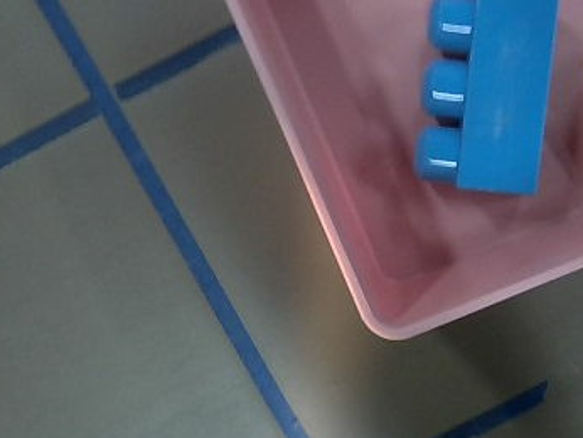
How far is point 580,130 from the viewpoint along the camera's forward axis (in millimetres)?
397

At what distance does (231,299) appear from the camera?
0.422 m

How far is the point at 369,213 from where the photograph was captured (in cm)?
40.9

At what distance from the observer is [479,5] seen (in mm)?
365

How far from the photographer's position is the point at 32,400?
0.436 m

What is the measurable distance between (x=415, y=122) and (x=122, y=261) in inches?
6.76

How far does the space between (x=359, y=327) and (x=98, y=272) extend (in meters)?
0.142

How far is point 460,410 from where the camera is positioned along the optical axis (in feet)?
1.348

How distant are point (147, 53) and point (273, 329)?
0.158 m

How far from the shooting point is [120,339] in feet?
1.410

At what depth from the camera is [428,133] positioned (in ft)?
1.268

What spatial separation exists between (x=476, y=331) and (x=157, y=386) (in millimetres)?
174

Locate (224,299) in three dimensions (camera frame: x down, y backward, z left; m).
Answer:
(0.043, -0.423, 0.035)

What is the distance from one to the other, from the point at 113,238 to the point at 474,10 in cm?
21.9

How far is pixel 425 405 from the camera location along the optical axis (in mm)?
413

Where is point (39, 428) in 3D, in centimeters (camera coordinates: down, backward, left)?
(11.4, -43.6, 13.6)

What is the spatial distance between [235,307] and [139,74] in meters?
0.131

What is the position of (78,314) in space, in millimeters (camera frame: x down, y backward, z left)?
(51, -432, 113)
